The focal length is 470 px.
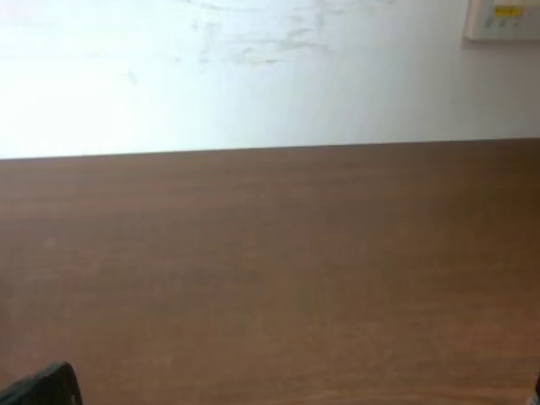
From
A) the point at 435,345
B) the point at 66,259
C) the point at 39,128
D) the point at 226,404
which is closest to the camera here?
the point at 226,404

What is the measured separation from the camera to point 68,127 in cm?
60.5

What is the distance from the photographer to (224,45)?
57.4cm

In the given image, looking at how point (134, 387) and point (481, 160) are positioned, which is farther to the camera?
point (481, 160)

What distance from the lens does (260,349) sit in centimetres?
32.9

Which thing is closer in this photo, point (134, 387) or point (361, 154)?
point (134, 387)

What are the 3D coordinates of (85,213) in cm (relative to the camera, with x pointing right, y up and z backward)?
(-18.9, -1.2, -49.7)

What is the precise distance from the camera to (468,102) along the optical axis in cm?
64.7

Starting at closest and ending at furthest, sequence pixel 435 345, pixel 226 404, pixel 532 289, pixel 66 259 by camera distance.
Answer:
pixel 226 404, pixel 435 345, pixel 532 289, pixel 66 259

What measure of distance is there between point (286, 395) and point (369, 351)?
0.070m

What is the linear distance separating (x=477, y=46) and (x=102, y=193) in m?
0.509

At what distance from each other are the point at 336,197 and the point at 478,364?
25.2cm

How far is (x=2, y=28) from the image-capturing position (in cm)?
54.2

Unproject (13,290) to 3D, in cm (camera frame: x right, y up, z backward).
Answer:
(-20.6, -7.2, -39.0)

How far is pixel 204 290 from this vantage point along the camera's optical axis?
0.386m

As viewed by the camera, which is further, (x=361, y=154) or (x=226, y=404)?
(x=361, y=154)

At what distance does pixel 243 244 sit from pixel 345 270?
101mm

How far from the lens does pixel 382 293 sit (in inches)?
14.95

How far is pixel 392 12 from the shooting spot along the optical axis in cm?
57.4

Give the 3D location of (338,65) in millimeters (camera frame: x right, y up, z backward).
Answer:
(89, 176, -600)

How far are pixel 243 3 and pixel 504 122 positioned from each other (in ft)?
1.353

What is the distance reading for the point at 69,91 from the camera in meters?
0.583

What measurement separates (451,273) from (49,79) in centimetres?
50.0
